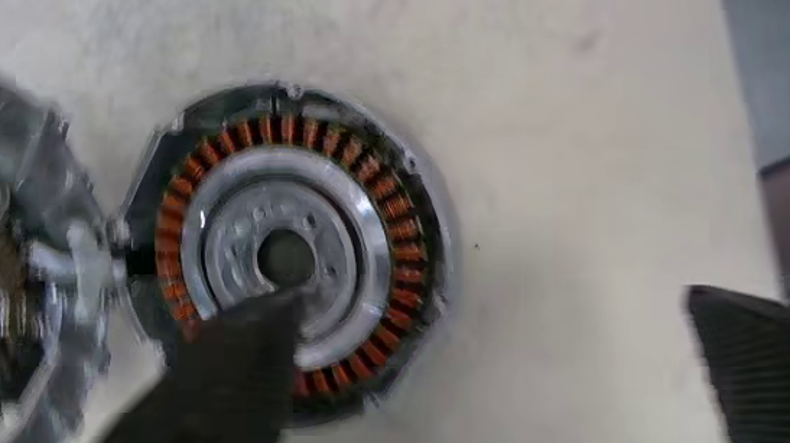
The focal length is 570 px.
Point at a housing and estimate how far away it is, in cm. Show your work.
Pixel: (289, 253)
Edges: (145, 155), (435, 329)
Size in pixels = sqrt((435 - 145)**2 + (329 - 155)**2) = 338 px
Real size ~ 9.3 cm
Distance from the camera = focal length * real size / size in pixels = 570 * 9.3 / 338 = 15.7 cm
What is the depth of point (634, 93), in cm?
14.5
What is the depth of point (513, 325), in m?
0.160
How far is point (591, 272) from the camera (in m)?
0.154
